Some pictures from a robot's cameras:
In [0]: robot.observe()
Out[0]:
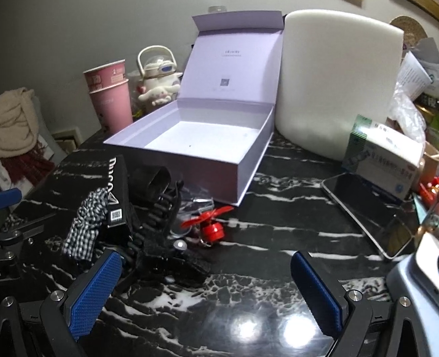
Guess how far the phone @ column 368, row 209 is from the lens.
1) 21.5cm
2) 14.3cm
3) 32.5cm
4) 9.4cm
1
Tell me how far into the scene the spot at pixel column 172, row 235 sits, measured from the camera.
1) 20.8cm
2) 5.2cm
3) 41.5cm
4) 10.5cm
1
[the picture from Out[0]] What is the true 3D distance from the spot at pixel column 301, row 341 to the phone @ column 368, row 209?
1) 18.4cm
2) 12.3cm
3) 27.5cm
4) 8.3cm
1
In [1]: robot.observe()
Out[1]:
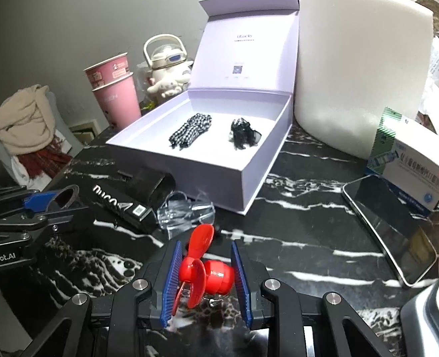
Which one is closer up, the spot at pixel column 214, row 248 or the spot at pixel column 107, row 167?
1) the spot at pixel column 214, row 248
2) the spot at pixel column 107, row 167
1
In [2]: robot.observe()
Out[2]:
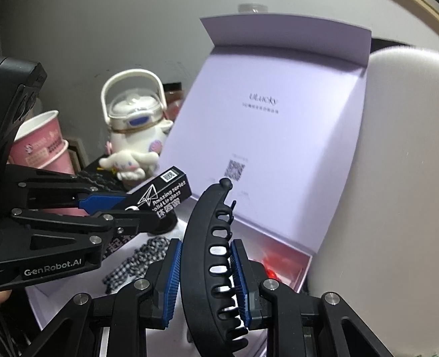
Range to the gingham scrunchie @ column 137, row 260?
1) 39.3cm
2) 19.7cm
2
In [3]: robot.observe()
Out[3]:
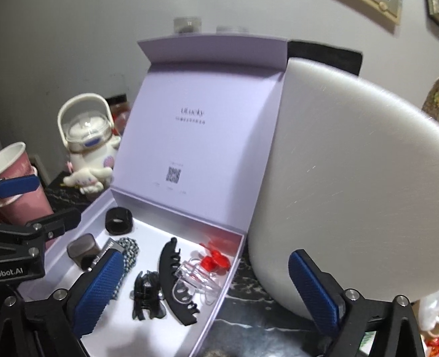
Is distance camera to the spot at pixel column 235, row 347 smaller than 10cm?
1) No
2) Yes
1
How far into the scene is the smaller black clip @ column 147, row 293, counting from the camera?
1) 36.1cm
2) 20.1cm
2
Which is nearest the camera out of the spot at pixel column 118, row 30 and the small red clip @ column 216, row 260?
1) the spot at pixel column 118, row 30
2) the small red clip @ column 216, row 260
2
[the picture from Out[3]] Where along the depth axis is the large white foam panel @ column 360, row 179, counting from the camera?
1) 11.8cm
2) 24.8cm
1
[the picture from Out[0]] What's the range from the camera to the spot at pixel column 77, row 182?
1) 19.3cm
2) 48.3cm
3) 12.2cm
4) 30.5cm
4
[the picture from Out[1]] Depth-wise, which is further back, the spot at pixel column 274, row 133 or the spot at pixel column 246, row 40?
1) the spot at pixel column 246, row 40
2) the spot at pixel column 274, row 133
1
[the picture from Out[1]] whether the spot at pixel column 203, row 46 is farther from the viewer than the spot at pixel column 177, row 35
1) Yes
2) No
2
